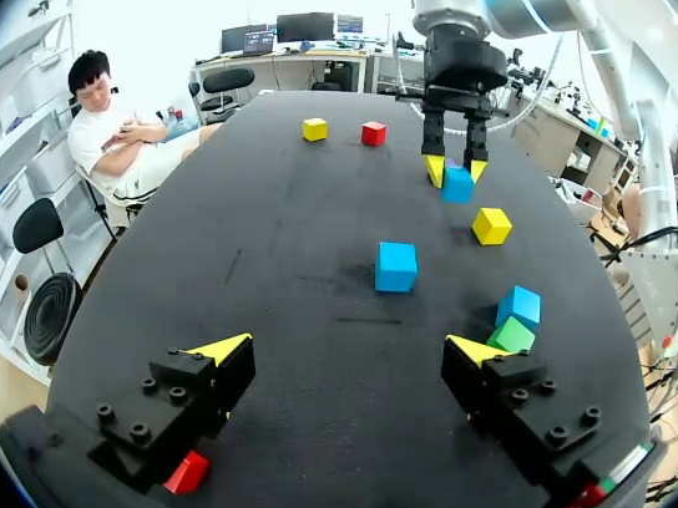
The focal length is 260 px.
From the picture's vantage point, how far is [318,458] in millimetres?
132

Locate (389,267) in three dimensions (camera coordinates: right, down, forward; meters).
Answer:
(0.039, 0.010, 0.203)

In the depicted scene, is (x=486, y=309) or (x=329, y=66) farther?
(x=329, y=66)

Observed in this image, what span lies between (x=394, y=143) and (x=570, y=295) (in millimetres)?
359

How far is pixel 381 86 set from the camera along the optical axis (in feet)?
7.13

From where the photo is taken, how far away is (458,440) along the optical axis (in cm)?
13.7

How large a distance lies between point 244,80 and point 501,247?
5.261 feet

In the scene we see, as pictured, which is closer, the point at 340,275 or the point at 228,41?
the point at 340,275

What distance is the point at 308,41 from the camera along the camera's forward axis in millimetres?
2067

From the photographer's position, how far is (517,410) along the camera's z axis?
47 mm

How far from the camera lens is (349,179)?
33.4 cm

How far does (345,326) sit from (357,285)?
1.60 inches

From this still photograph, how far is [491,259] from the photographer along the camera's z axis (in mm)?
248

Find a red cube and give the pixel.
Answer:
(187, 473)

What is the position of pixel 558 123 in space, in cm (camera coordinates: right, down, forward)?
(155.3, -90.6, 118.7)

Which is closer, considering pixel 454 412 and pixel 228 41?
pixel 454 412

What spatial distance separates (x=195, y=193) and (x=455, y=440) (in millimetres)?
389

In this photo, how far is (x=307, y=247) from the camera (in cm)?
25.3
